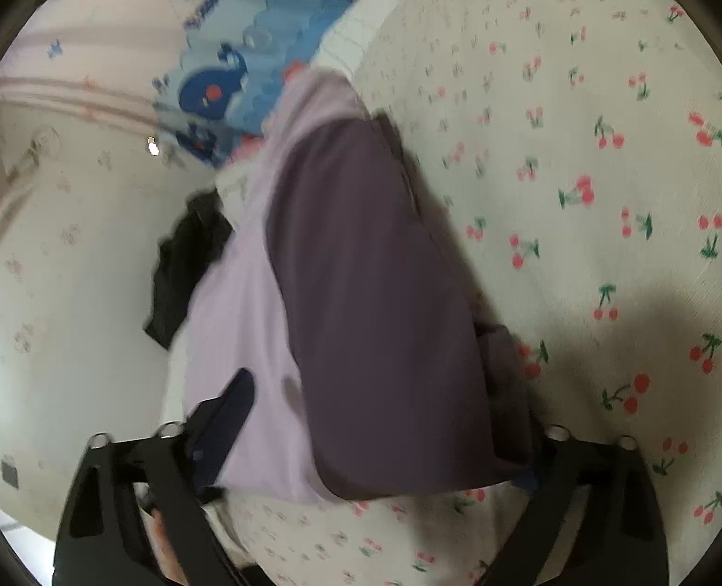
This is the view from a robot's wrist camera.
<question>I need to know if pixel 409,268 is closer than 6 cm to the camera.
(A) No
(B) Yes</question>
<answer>(A)</answer>
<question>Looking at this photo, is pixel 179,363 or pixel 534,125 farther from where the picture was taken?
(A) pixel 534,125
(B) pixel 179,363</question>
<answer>(B)</answer>
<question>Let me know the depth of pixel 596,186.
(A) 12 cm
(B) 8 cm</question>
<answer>(B)</answer>
